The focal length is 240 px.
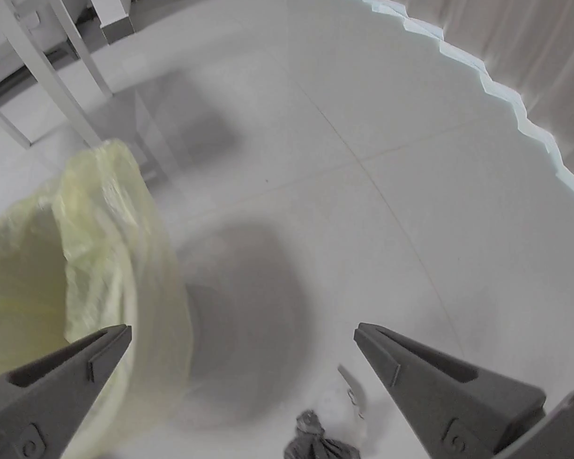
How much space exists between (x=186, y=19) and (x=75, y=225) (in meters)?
1.154

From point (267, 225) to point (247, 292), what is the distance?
0.376 ft

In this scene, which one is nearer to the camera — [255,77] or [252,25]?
[255,77]

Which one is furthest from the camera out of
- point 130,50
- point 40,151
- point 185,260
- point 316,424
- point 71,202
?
point 130,50

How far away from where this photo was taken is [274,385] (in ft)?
1.052

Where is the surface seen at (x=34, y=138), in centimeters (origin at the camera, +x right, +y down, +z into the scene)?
(-81.1, -28.7, 49.4)

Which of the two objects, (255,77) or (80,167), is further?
(255,77)

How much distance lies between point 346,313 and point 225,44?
2.777ft

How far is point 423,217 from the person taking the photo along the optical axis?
43.2 cm

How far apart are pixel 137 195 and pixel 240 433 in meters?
0.348

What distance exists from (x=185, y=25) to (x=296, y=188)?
0.929 meters

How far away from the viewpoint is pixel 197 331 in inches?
13.66

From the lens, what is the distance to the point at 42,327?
0.183m

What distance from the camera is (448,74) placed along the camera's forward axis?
64.0 cm

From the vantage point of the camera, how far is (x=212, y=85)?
1.849ft

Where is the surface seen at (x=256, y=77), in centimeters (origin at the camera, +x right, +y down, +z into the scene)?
(-7.1, -40.8, 57.9)

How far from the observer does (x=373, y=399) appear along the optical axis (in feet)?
1.043

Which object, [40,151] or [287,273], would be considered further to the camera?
[40,151]

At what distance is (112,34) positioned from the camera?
69.2 centimetres

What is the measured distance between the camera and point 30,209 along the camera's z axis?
5.85 inches

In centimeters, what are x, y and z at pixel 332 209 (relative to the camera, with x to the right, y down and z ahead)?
(8.0, -3.4, 43.0)

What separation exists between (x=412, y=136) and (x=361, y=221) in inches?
10.32

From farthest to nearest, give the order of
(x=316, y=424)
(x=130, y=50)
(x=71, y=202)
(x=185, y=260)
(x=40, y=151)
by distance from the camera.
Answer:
1. (x=130, y=50)
2. (x=40, y=151)
3. (x=185, y=260)
4. (x=316, y=424)
5. (x=71, y=202)
